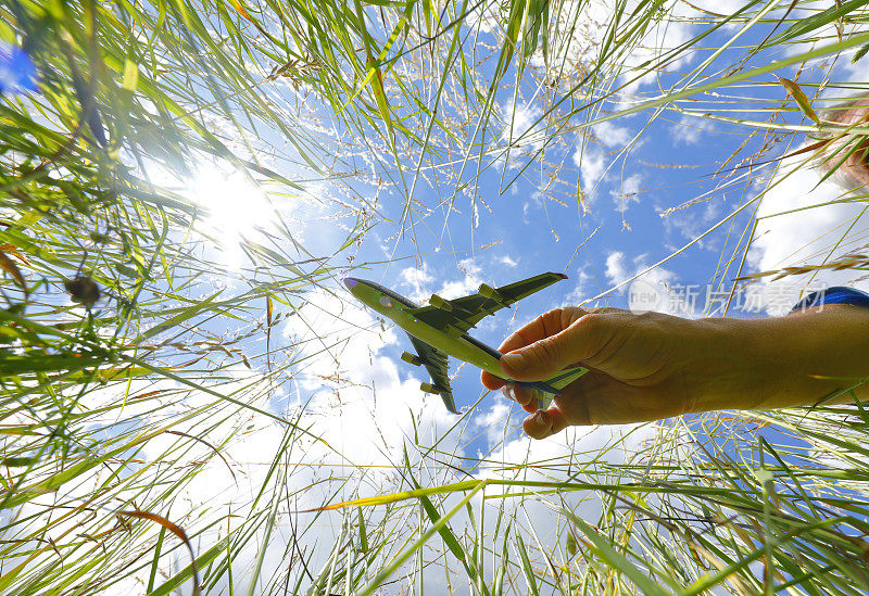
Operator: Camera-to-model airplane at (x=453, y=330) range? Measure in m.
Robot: 0.256 metres.
